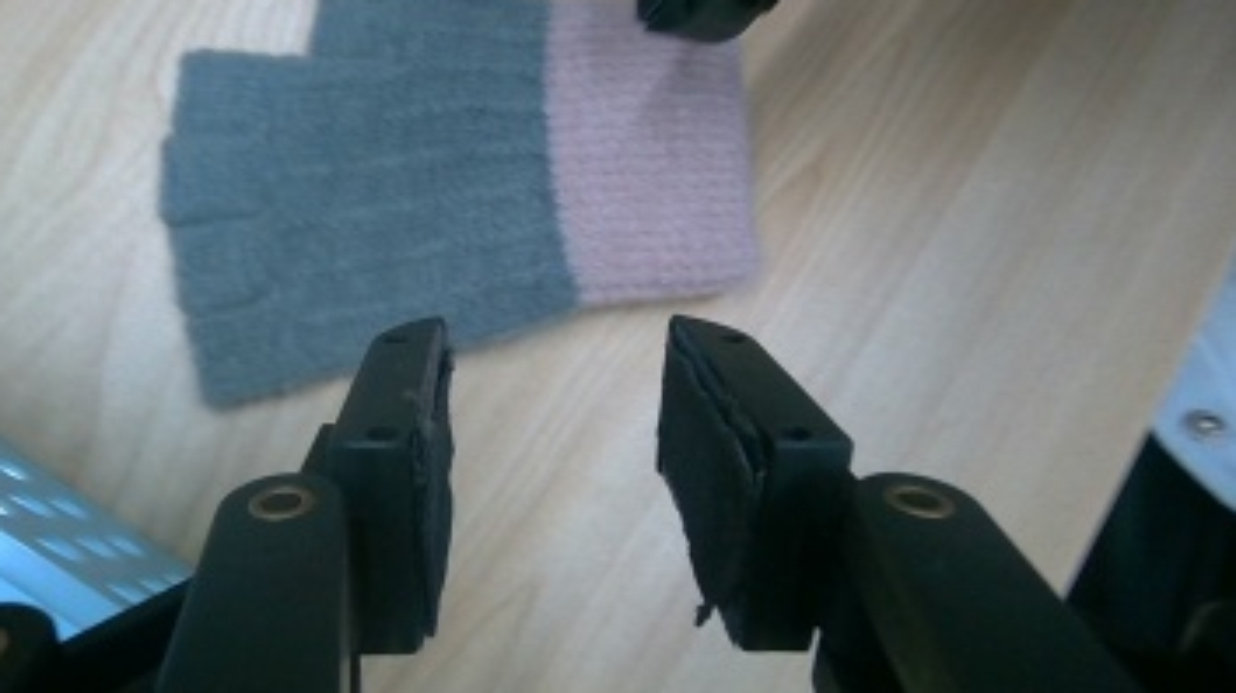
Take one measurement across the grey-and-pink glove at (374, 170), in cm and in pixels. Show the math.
True span ≈ 16.4 cm
Edge pixels: (165, 220), (738, 85)
Span in the image = √((738 - 165)² + (220 - 85)²) = 589 px
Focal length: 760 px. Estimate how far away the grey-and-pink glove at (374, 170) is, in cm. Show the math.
Distance = focal length × true span / span in the image = 760 × 16.4 / 589 = 21.2 cm
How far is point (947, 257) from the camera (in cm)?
22.0
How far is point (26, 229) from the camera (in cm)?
19.3
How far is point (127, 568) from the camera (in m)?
0.148
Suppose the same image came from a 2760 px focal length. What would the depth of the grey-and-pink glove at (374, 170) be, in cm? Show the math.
Distance = focal length × true span / span in the image = 2760 × 16.4 / 589 = 76.8 cm
